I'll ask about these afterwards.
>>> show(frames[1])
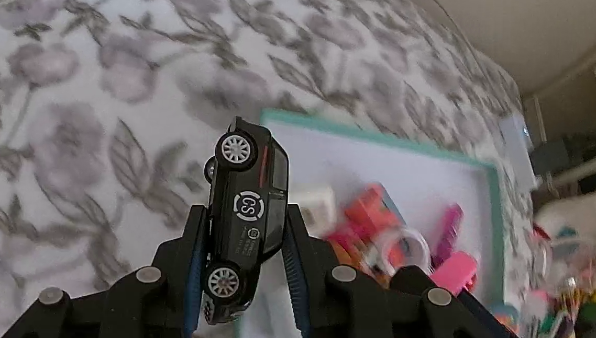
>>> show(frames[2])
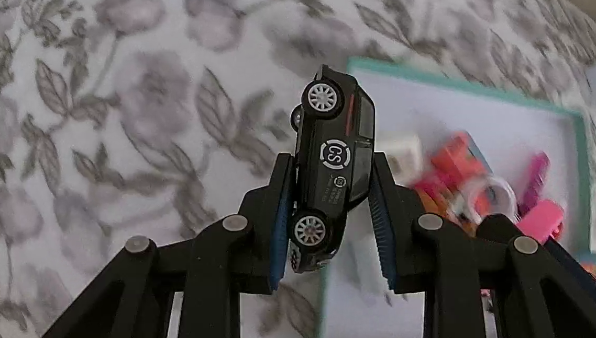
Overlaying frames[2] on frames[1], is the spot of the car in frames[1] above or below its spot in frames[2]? below
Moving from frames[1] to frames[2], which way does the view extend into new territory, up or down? down
